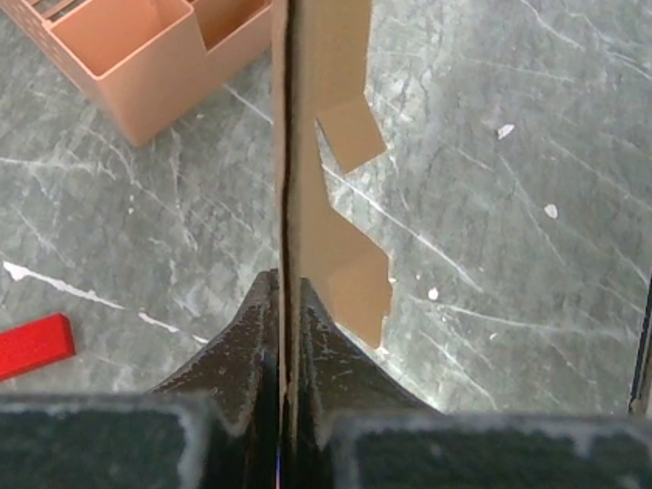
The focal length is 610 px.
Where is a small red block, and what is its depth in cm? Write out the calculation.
Pixel: (38, 343)
Endpoints: (19, 328), (33, 369)
Span in pixels = √((33 - 19)² + (369 - 328)²) = 43 px
True span ≈ 3.0 cm
Depth = focal length · true span / span in pixels = 610 · 3.0 / 43 = 42.6 cm
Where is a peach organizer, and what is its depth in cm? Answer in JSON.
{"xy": [131, 64], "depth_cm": 40.6}
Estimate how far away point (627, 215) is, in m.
0.42
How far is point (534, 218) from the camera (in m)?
0.43
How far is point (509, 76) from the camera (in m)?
0.48
